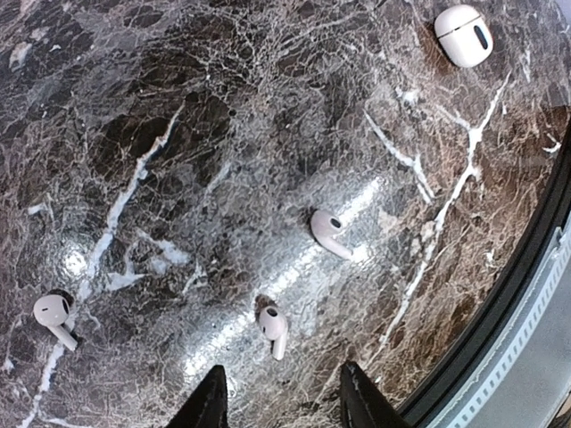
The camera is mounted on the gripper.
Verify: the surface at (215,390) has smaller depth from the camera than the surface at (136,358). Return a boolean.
True
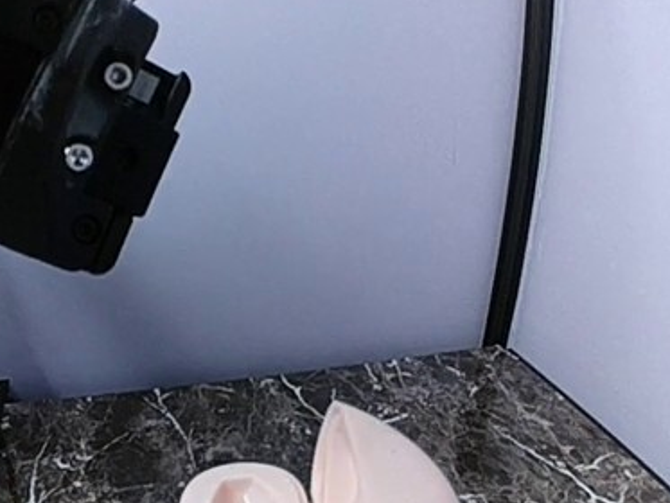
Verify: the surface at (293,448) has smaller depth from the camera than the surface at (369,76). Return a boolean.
True
